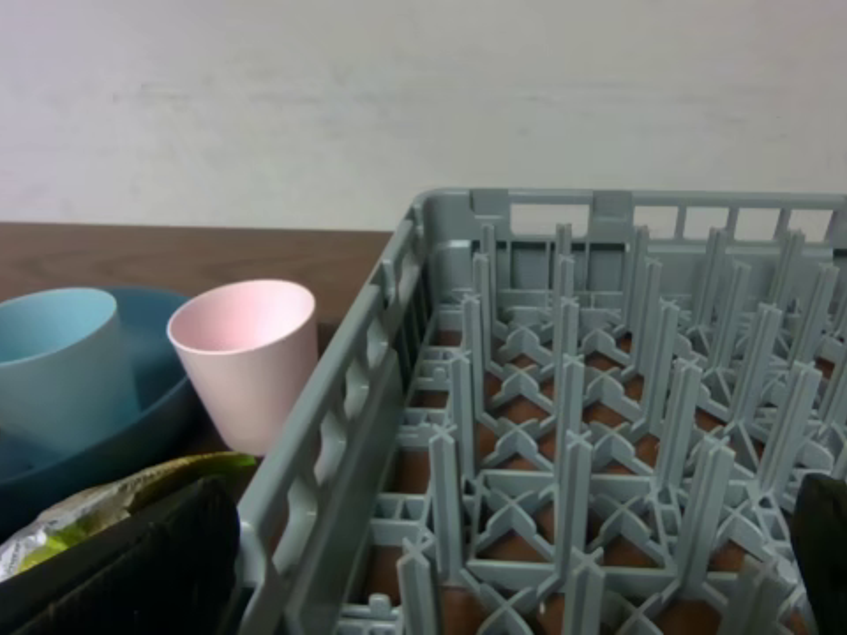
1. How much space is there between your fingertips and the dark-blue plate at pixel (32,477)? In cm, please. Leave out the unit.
27.5
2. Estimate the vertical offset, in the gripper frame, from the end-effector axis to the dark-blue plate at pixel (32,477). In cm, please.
10.5 down
